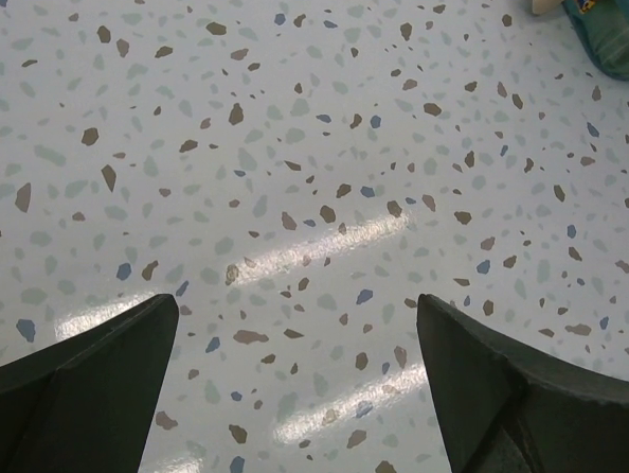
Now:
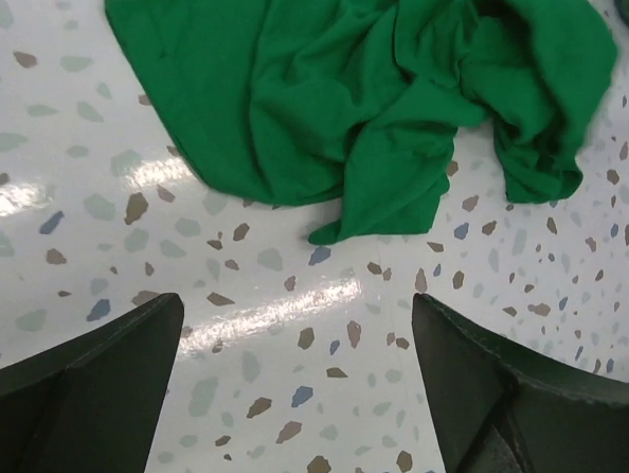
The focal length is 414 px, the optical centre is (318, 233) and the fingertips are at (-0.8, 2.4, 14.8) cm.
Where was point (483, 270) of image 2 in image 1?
[511, 298]
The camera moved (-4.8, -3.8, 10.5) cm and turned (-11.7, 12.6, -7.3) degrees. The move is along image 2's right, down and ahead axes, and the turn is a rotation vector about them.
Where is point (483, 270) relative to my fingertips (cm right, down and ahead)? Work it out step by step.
Same point in image 1: (511, 298)
Lens distortion: small
Without the rotation = (511, 298) rotated by (11.7, -12.6, 7.3) degrees = (403, 228)
Parallax in x = 403 - 483 = -80 px
Pixels from centre = 403 - 318 = 85 px
Depth = (focal length * move right - pixels from centre * move ahead) / parallax = (414 * (-4.8) - 85 * 10.5) / (-80) = (-1987.2 - 892.5) / (-80) = -2879.7 / (-80) = 36.0 cm
Right of the camera ≈ 14.5 cm
Down from the camera ≈ 3.3 cm
From the fingertips = (right, down, depth) - fingertips = (14.5, 3.3, 36.0) - (-0.8, 2.4, 14.8) = (15.3, 0.9, 21.2) cm
Between the fingers? no
